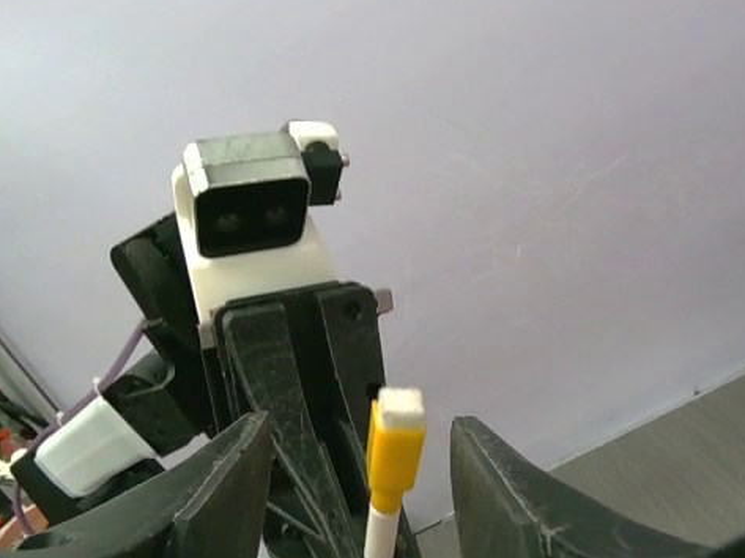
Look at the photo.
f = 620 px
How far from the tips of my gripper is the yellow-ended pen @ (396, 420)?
1.2 centimeters
